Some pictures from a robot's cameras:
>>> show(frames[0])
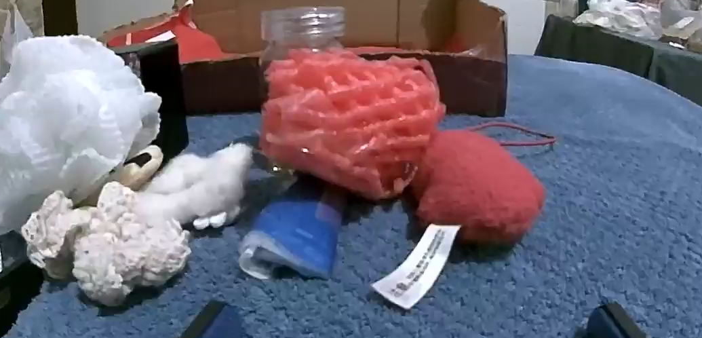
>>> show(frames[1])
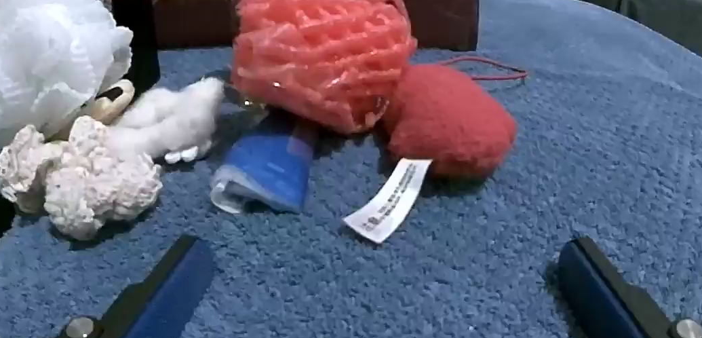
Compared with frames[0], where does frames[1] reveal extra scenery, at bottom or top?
Bottom
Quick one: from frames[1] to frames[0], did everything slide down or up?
Down
